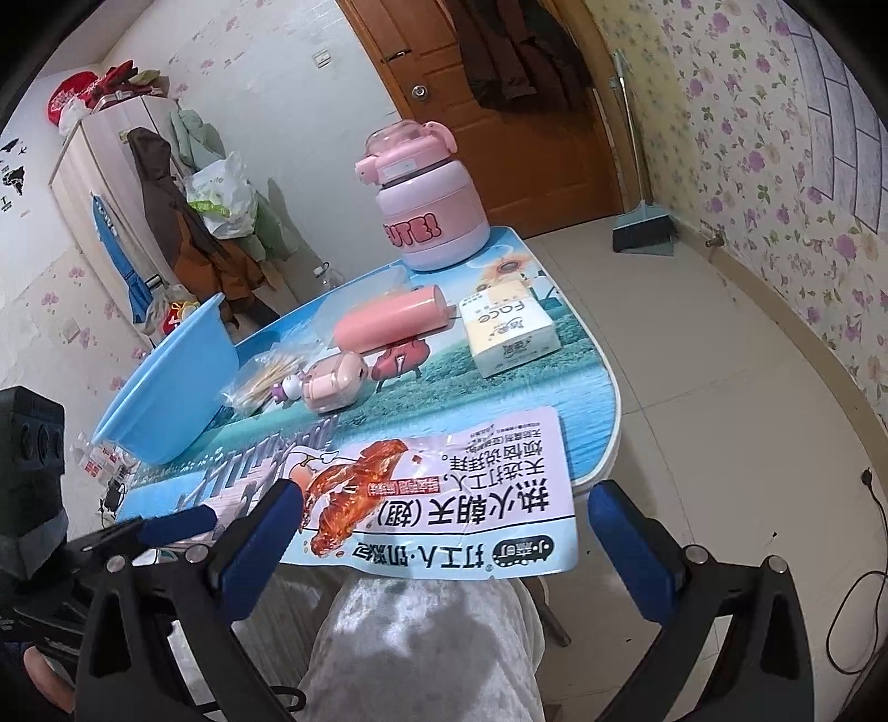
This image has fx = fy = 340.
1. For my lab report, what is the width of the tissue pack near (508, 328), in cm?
4.7 centimetres, roughly.
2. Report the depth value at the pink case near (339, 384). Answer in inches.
It's 8.3 inches away.
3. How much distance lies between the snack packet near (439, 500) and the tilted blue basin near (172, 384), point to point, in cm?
Looks like 28.8 centimetres.
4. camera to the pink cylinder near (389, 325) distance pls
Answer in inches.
9.7 inches, roughly.
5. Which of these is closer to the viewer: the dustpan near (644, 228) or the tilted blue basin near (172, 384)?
The tilted blue basin.
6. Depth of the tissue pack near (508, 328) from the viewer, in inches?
That's 7.2 inches.
